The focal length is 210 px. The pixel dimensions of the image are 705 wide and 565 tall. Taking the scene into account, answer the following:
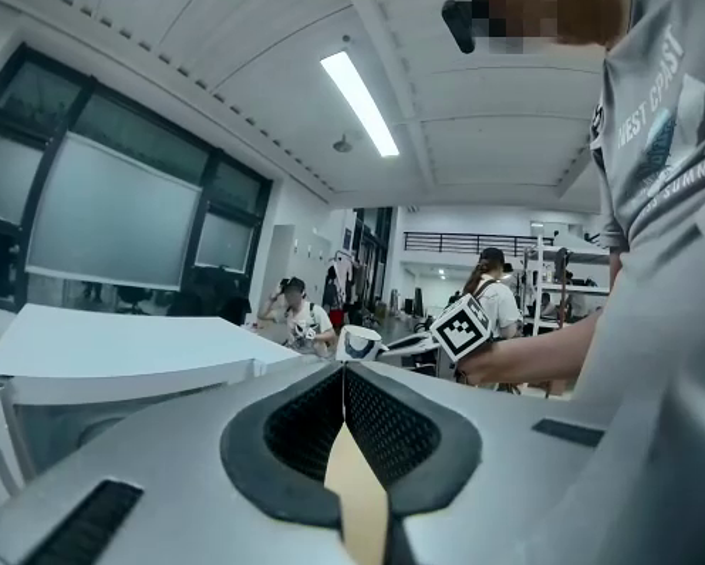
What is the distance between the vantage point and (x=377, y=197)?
138.06 inches

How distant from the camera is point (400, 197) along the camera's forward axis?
334.0 cm

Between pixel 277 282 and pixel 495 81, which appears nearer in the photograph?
pixel 495 81

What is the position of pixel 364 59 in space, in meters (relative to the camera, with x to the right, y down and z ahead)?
(0.126, -1.754, 1.186)

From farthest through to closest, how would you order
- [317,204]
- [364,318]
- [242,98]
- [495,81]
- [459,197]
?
[364,318] → [317,204] → [459,197] → [242,98] → [495,81]

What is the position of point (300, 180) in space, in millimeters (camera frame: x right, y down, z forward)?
(-811, -1604, 3082)

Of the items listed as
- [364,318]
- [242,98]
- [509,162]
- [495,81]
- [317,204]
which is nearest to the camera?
[495,81]

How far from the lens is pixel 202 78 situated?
1284 millimetres

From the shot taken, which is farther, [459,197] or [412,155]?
[459,197]

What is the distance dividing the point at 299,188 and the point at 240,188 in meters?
0.91

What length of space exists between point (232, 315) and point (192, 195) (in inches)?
71.29

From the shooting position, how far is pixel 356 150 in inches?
99.46

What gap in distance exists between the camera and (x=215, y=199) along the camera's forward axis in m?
2.26

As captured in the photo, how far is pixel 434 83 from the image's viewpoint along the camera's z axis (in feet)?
4.36

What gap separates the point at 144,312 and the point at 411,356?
9.098 feet

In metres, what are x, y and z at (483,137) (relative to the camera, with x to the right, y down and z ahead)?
(1.481, -1.548, 1.864)

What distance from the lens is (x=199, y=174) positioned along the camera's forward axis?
82.86 inches

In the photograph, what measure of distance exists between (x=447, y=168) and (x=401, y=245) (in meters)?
2.93

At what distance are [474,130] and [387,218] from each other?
347.2cm

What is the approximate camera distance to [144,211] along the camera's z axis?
1.60m

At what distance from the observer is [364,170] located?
3.01 meters

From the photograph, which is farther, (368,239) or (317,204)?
(368,239)

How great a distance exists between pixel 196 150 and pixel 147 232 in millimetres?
1190
